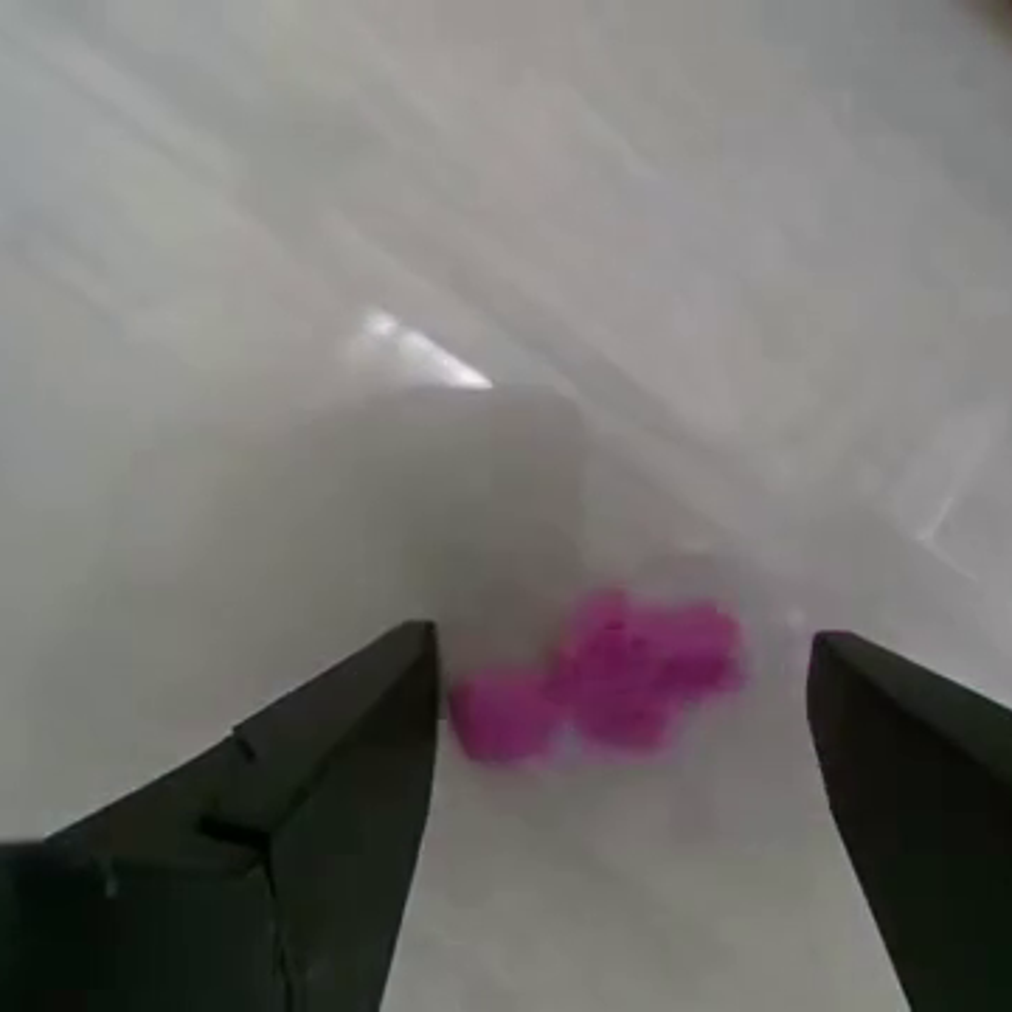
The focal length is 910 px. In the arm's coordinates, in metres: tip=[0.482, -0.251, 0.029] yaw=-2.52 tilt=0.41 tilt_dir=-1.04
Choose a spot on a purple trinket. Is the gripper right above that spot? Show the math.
Purple trinket: at (597, 678)
Where the gripper would land: (614, 653)
Offset right in the image ≈ -0.003 m
Offset up in the image ≈ -0.004 m
Image right, in the arm's axes = (cos(yaw), sin(yaw)) = (cos(-2.52), sin(-2.52)) = (-0.813, -0.582)
Image up, in the arm's axes = (-sin(yaw), cos(yaw)) = (0.582, -0.813)
Move = offset right × image right + offset up × image up = -0.003 × (-0.813, -0.582) + (-0.004) × (0.582, -0.813) = (0.000, 0.005) m
Goal = tip + move = (0.482, -0.251) + (0.000, 0.005) = (0.482, -0.246) m
Distance to move = √(0.000² + 0.005²) = 0.005 m
Lined up (within 0.02 m)? 0.005 < 0.02, so yes
